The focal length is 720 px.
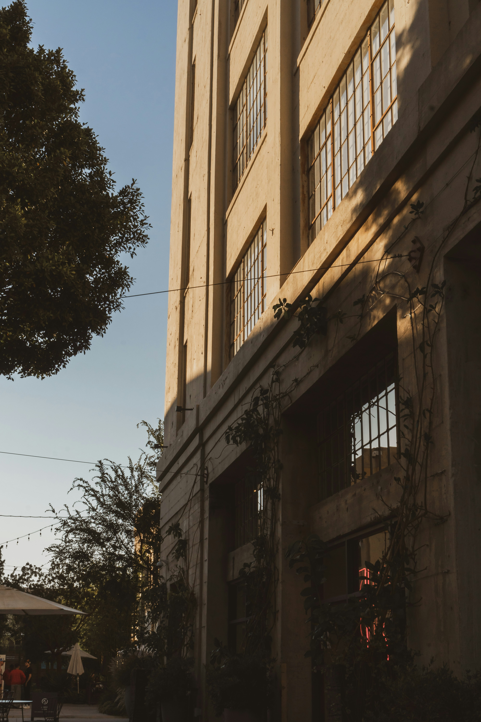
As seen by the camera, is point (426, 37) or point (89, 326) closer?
point (426, 37)

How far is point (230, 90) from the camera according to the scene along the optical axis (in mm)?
16297

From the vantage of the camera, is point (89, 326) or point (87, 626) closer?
point (89, 326)

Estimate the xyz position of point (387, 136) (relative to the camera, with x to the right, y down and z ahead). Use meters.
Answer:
(1.46, -2.22, 7.16)

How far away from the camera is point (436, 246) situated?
6.23 metres

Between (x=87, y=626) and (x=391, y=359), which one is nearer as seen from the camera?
(x=391, y=359)

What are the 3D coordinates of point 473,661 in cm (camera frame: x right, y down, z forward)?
(166, 215, 516)

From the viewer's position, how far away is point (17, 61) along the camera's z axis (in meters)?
12.1

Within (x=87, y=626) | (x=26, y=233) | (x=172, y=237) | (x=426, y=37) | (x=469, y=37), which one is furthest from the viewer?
(x=87, y=626)

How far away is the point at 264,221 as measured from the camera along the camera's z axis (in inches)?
512

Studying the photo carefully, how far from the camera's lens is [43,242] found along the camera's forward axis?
11953mm

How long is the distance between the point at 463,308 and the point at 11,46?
10248mm

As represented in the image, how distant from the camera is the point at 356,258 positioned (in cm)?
798

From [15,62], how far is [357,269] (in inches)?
300

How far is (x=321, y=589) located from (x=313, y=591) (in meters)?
1.17

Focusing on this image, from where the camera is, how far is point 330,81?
32.4 feet

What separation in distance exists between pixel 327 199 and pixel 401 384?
4208 millimetres

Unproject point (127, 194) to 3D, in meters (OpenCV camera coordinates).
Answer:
(-2.18, -3.22, 13.99)

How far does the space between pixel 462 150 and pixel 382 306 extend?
180 centimetres

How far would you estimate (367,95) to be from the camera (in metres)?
8.79

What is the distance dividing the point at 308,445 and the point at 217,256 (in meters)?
6.72

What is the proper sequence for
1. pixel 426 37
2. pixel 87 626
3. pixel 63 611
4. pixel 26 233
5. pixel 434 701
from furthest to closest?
pixel 87 626 → pixel 63 611 → pixel 26 233 → pixel 426 37 → pixel 434 701

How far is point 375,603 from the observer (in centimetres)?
611
